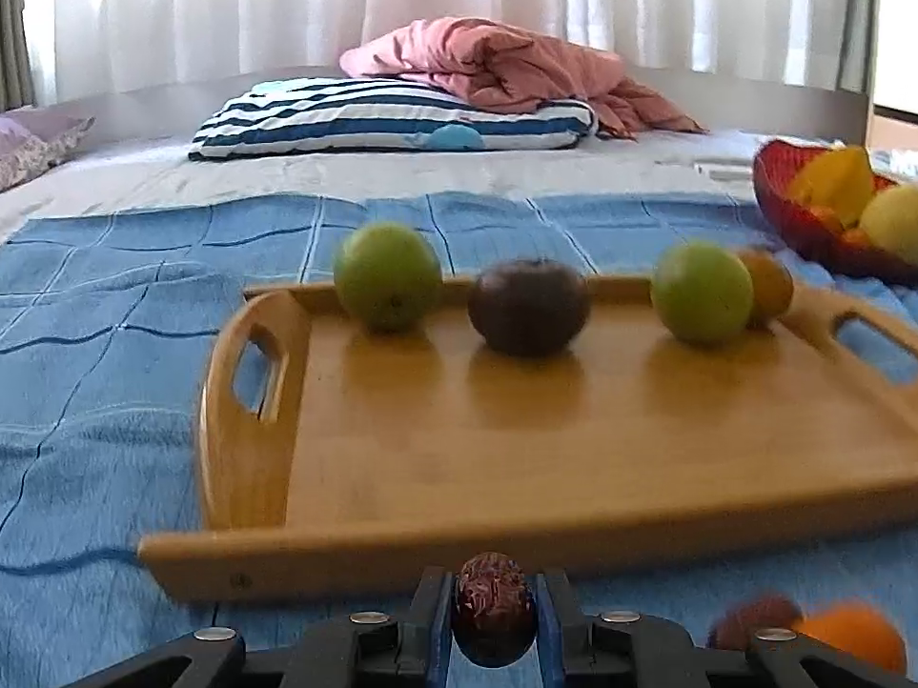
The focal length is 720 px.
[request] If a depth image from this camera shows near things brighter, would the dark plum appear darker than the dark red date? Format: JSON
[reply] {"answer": "yes"}
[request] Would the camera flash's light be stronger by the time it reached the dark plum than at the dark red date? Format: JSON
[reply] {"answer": "no"}
